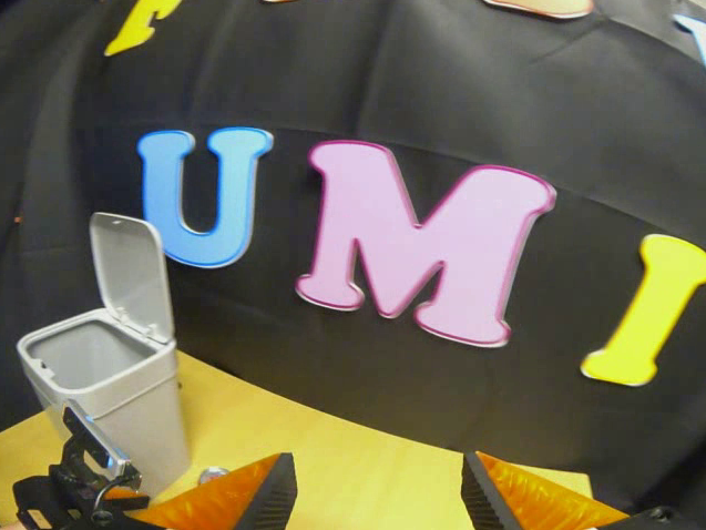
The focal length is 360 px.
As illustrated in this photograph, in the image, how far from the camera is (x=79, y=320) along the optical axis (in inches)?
18.64

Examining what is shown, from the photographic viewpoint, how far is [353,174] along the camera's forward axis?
0.606m

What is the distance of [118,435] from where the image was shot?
0.373 meters

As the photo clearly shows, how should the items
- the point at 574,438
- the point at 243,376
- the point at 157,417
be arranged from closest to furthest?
the point at 157,417 < the point at 574,438 < the point at 243,376

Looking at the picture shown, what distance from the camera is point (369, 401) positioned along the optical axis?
0.729 meters

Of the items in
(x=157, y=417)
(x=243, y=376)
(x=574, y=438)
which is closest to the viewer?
(x=157, y=417)

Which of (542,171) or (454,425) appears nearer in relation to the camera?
(542,171)

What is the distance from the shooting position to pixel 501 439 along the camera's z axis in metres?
0.652

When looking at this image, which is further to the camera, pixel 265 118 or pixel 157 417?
pixel 265 118

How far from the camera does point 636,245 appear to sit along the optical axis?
47.7cm

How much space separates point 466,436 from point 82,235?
100.1 centimetres

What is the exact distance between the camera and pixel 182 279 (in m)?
0.737

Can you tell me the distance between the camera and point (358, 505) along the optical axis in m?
0.508

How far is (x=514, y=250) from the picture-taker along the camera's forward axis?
554 mm

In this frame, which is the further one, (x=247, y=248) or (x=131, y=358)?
(x=247, y=248)

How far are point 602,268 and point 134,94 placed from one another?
0.966 metres

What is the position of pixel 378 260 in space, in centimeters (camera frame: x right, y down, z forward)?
(4.5, -1.0, 63.4)

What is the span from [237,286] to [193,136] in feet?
1.192

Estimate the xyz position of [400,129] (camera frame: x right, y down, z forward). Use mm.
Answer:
(77, -267, 568)

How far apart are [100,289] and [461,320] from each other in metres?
0.658

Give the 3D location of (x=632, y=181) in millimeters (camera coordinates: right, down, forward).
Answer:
(471, -184, 458)

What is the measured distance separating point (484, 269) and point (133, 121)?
0.755 m

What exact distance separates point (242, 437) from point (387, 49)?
910 millimetres
